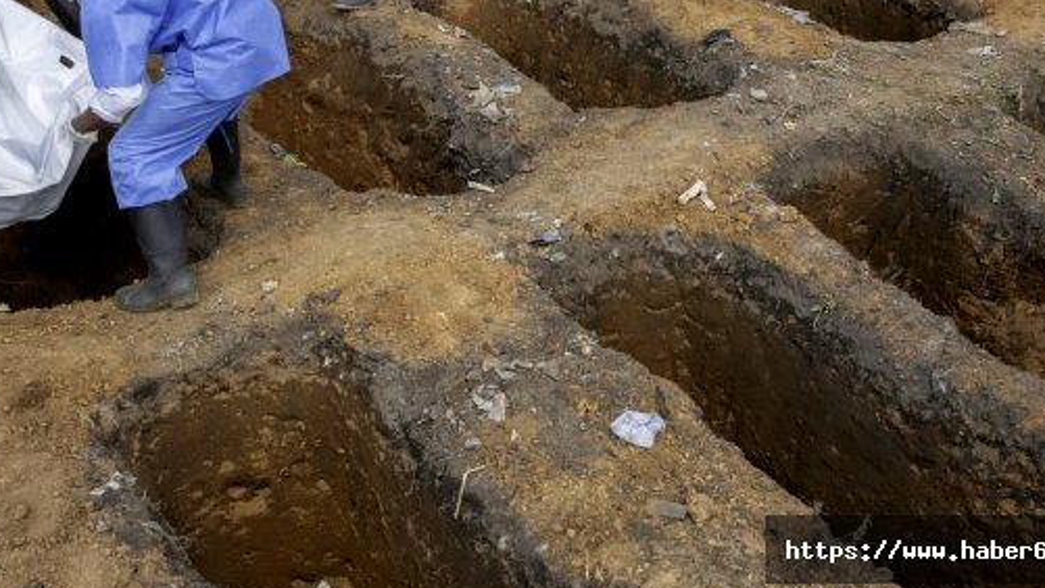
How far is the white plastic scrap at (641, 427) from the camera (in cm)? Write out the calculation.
Opposite edges: (609, 427), (665, 427)
True span ≈ 18.2 cm
Span in pixels = 665 − 609 = 56 px
Focal length ≈ 1130 px
Depth = focal length × true span / span in pixels = 1130 × 18.2 / 56 = 367.2 cm
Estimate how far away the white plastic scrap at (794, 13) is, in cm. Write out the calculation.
Opposite edges: (769, 6), (811, 17)
True span ≈ 24.3 cm
Span in pixels = √((811 − 769)² + (17 − 6)²) = 43 px
Depth = focal length × true span / span in pixels = 1130 × 24.3 / 43 = 638.6 cm
